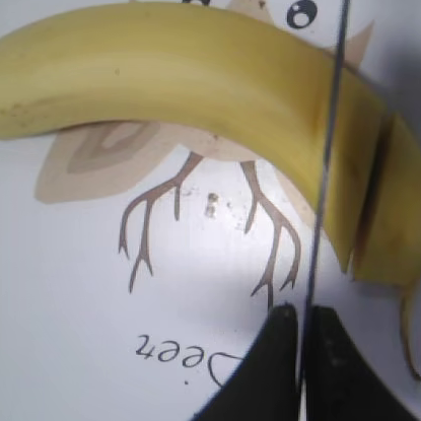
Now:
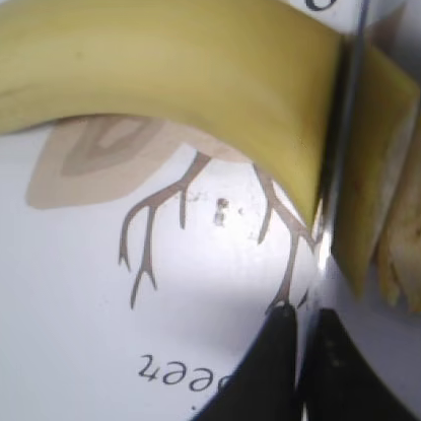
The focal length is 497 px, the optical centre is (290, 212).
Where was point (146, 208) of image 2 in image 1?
[144, 202]
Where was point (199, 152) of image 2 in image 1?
[192, 152]
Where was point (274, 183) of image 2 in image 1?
[260, 179]
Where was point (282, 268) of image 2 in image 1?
[266, 254]
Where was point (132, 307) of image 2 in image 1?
[130, 291]
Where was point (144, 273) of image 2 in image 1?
[142, 260]
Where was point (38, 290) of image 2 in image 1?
[44, 277]
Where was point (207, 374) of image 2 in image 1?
[198, 352]
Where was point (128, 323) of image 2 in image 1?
[127, 306]
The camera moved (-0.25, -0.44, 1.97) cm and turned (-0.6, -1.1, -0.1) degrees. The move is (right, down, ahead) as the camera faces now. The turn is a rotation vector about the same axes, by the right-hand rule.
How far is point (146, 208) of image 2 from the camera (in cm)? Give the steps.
Same point in image 1: (144, 202)
Lens distortion: small
With the camera's turn undone = (144, 202) rotated by (0.6, 1.1, 0.1) degrees = (154, 197)
Disparity in y = 197 - 208 = -11 px
Pixels from centre = 197 - 212 = -15 px
Depth = (focal length * move down - pixels from centre * move ahead) / disparity = (497 * (-0.44) - (-15) * 1.97) / (-11) = (-218.68 - (-29.55)) / (-11) = -189.13 / (-11) = 17.2 cm
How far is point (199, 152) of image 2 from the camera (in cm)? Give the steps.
Same point in image 1: (192, 152)
Lens distortion: small
With the camera's turn undone = (192, 152) rotated by (0.6, 1.1, 0.1) degrees = (202, 147)
Disparity in y = 147 - 152 = -5 px, too small to triangulate
Depth by eye ~ 16.3 cm
